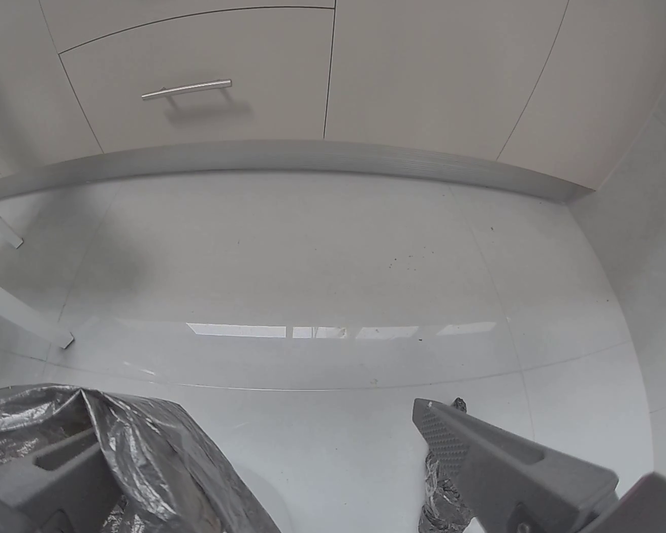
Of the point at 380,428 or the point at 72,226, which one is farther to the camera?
the point at 72,226

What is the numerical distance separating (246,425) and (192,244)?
31.6 centimetres

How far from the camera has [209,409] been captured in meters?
0.289

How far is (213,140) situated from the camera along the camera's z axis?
0.434m

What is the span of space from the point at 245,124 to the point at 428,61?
1.066ft

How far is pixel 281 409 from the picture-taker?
0.309 m

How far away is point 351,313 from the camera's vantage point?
403 mm

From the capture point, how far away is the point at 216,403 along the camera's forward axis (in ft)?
0.970

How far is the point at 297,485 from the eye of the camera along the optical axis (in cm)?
25.9

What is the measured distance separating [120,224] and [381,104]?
555 mm

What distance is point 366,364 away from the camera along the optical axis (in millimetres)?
361

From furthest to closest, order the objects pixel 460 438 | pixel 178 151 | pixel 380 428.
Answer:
pixel 178 151 > pixel 380 428 > pixel 460 438

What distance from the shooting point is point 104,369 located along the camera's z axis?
281 millimetres

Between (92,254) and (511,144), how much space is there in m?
0.883

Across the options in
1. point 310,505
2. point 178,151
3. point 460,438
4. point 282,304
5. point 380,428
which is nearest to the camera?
point 460,438

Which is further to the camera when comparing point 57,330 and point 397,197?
point 397,197

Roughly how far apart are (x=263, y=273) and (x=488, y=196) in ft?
1.956

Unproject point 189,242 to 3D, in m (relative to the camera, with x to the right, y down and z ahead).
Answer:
(-0.257, -0.045, 0.430)

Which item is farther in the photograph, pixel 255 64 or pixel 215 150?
pixel 215 150

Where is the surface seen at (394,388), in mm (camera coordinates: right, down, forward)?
(90, 168, 348)

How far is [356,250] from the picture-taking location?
0.472 meters

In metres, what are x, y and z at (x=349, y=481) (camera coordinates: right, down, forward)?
(0.031, 0.264, 0.272)

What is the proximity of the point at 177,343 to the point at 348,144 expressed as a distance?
47.9 centimetres
